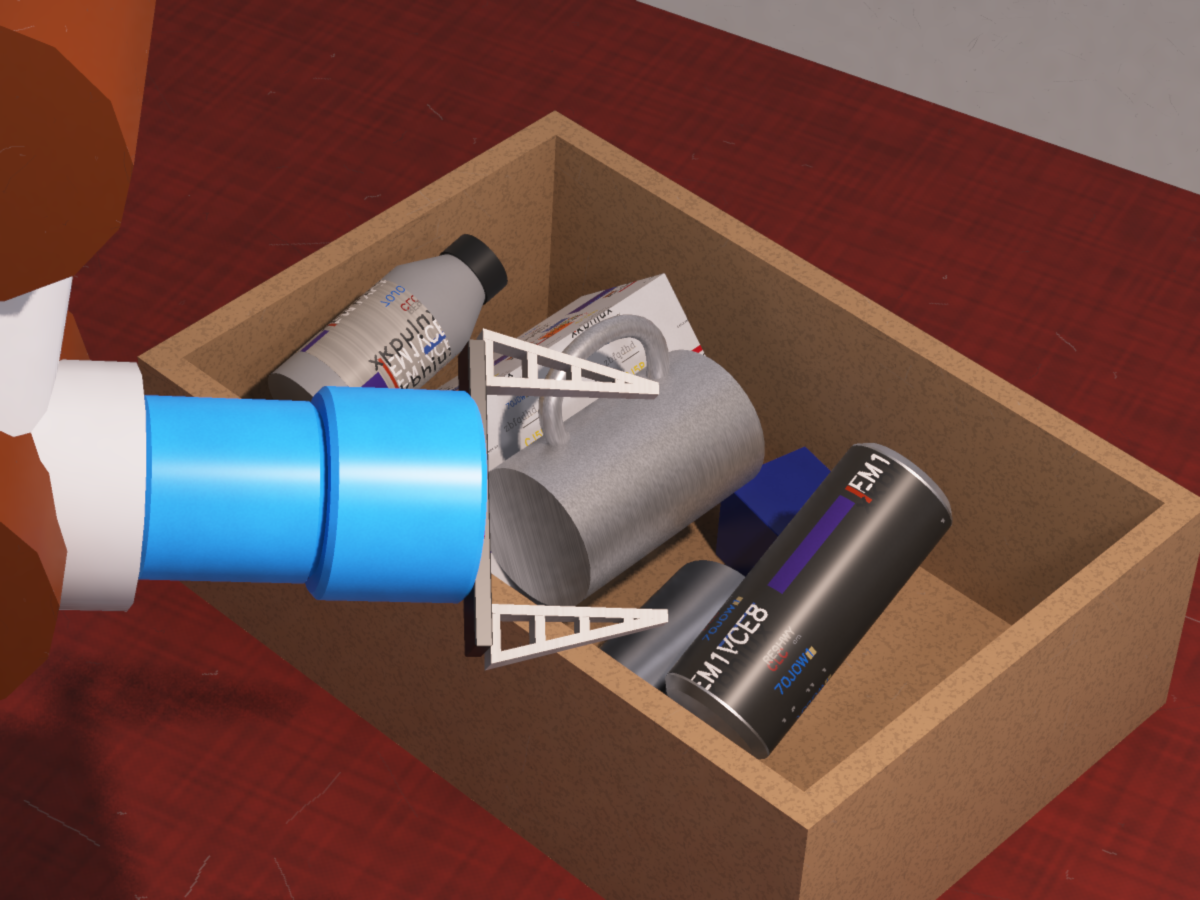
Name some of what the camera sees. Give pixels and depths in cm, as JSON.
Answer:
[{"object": "can", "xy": [811, 598], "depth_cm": 139.2}, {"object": "bottle", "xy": [398, 326], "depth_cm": 148.2}]

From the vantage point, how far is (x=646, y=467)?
1440 millimetres

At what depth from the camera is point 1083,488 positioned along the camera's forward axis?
147.2 centimetres

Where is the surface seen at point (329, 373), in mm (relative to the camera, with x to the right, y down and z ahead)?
(-115, -33, 1469)

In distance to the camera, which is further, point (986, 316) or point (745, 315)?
point (986, 316)

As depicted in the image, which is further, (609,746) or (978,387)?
(978,387)

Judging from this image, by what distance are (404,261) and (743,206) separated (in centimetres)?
26.4

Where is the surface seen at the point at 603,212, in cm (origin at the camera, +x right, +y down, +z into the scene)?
(0.2, -11.1, 161.5)

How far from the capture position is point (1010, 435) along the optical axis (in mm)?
1489

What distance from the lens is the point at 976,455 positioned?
151.1cm

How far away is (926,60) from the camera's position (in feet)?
9.62

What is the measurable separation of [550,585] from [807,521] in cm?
11.6

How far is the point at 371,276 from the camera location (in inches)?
61.30

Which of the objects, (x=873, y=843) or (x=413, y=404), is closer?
(x=413, y=404)

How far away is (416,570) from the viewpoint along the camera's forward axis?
3.648 ft

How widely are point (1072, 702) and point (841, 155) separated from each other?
46.2 cm

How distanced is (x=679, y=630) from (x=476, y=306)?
0.583 feet

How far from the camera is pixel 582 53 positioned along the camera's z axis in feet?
6.13
